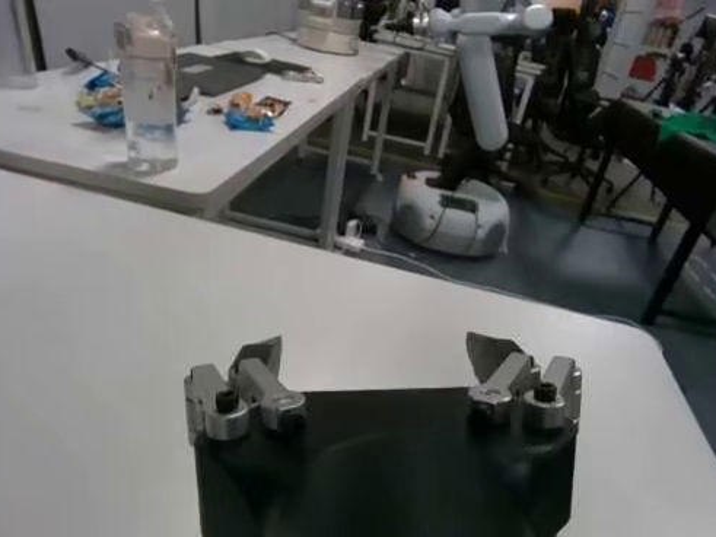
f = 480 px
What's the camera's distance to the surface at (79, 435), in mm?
Around 341 mm
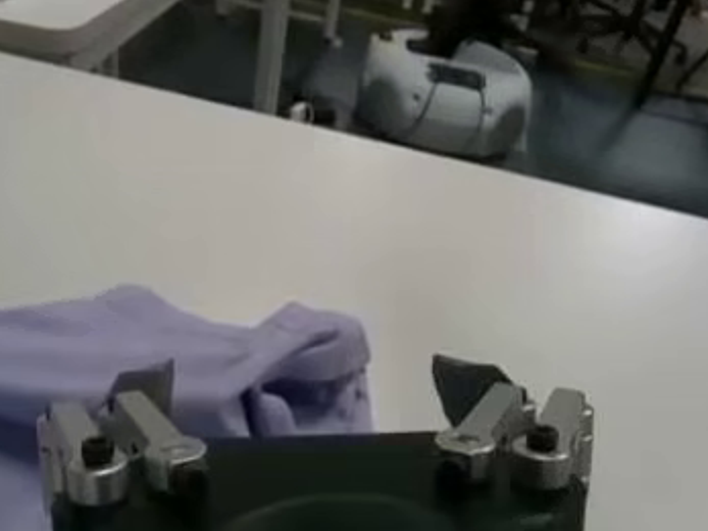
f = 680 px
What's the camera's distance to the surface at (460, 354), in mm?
Around 347 mm
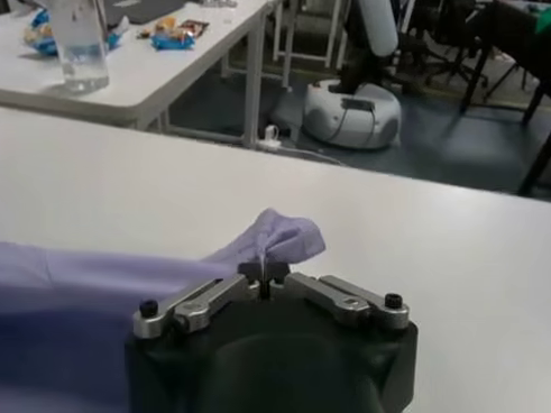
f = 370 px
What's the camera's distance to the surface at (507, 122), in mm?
Around 2760 mm
